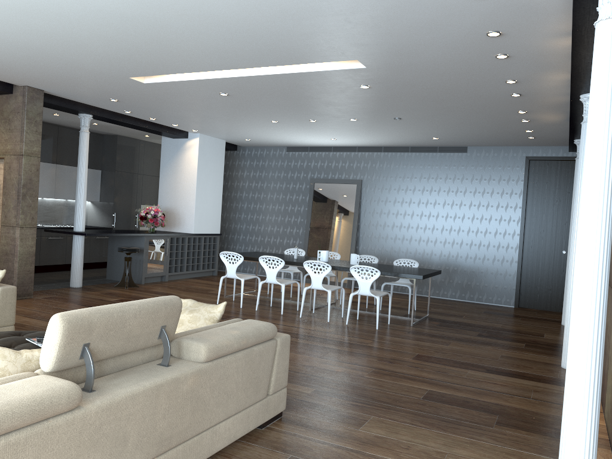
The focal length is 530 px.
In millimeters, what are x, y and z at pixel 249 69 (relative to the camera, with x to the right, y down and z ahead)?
(-647, -1833, 6076)

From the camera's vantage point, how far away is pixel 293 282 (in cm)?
792

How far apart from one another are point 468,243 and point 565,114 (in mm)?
3714

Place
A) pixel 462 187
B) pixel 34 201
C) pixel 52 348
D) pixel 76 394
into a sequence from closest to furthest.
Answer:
pixel 76 394 < pixel 52 348 < pixel 34 201 < pixel 462 187

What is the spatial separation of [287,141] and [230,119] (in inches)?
91.4

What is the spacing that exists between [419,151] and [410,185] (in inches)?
27.7

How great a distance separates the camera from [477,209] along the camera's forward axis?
10178 millimetres

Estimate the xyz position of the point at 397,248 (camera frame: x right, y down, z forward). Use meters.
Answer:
(1.88, 0.39, 10.85)

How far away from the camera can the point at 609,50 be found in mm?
2876

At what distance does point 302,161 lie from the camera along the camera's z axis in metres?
11.8

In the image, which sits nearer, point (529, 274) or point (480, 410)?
point (480, 410)

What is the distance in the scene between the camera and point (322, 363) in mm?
5214

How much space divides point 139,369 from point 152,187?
1076cm

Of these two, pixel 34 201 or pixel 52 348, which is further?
pixel 34 201

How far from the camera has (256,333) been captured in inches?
131

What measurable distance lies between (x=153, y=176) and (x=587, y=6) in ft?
36.2

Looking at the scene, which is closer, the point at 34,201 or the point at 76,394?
the point at 76,394

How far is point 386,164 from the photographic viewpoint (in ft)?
36.0

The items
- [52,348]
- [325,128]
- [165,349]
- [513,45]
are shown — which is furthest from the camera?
[325,128]

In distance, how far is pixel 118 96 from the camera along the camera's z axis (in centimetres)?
771

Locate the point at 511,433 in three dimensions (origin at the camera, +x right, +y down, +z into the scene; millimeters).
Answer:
(1444, 1431, 3728)

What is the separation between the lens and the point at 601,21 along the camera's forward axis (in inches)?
115

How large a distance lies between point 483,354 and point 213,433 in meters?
3.98
